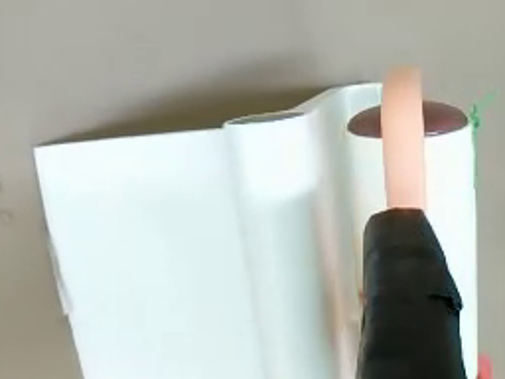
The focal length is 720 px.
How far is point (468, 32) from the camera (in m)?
0.33
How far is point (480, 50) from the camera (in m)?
0.33
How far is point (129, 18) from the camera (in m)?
0.25
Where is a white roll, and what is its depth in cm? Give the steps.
Position in the image: (283, 180)
Endpoints: (251, 289), (347, 275)
Span in pixels = √((347 - 251)² + (289 - 275)²) = 97 px
Actual span ≈ 2.9 cm
Depth = focal length × actual span / span in pixels = 720 × 2.9 / 97 = 21.5 cm
